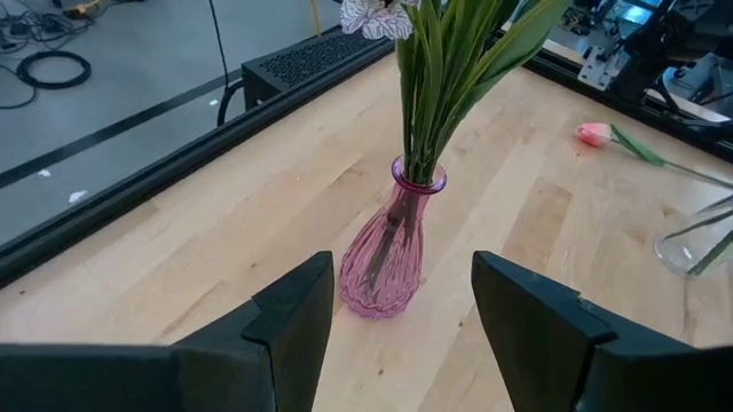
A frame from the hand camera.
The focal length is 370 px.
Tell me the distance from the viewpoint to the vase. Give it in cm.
27.7 centimeters.
